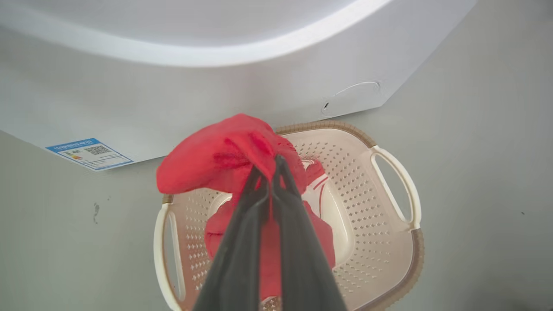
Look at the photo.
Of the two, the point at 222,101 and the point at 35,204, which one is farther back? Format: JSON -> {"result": "point at 35,204"}
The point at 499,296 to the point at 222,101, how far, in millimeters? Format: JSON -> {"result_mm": 624}
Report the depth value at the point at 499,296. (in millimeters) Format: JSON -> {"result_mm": 380}
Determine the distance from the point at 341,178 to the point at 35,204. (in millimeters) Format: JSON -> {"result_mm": 607}
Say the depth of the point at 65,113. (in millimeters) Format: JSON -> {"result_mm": 252}
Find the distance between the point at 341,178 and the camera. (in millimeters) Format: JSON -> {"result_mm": 402}
